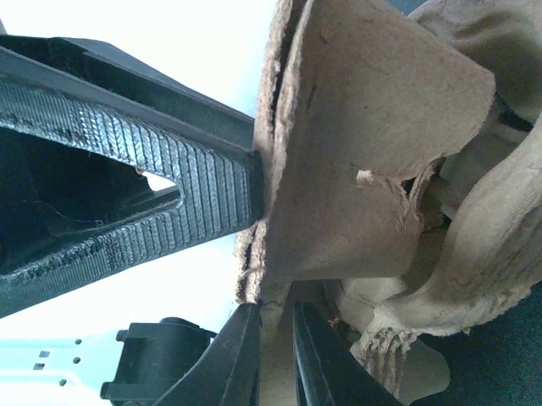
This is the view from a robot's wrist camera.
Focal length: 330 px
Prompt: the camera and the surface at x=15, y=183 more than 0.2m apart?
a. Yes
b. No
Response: b.

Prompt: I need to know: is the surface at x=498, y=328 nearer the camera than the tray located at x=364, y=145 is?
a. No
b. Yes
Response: a.

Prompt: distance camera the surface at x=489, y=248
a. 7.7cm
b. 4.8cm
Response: a.

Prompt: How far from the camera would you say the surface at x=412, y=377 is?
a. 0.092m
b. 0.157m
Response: b.

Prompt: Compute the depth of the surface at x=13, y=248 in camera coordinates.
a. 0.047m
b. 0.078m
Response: b.

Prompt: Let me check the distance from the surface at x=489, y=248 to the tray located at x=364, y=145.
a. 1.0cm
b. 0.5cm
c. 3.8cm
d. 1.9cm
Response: c.

